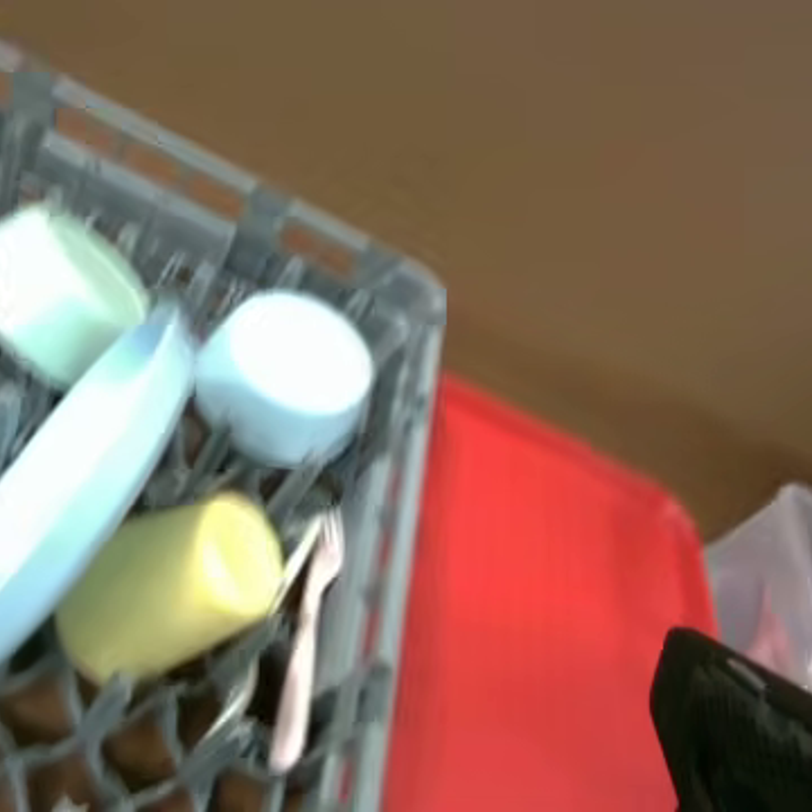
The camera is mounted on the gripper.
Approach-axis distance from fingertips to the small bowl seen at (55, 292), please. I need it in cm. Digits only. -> 29.6
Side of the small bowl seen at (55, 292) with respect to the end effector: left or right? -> left
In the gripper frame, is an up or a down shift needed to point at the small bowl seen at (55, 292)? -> down
